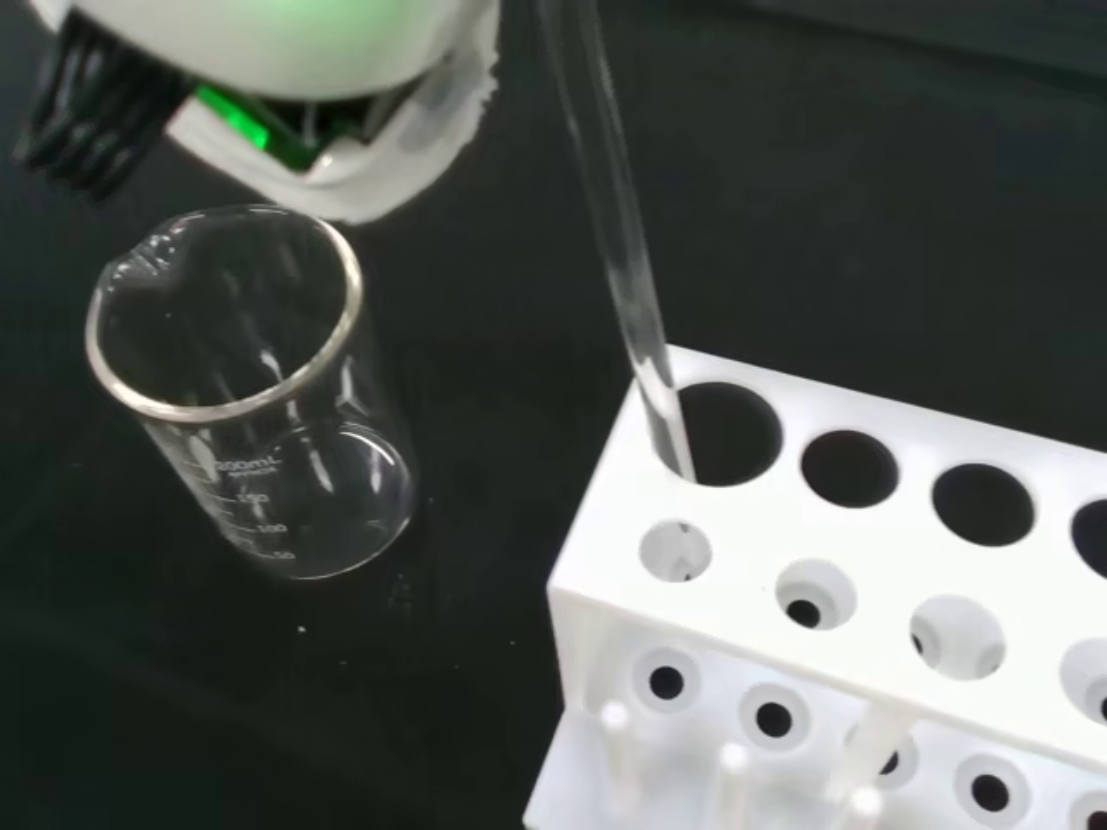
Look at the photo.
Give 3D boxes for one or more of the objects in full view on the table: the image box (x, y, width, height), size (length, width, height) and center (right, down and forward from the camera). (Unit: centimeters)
1. clear glass beaker: [86, 206, 329, 373], [6.8, 6.7, 9.6], [-7.8, -0.1, 30.0] cm

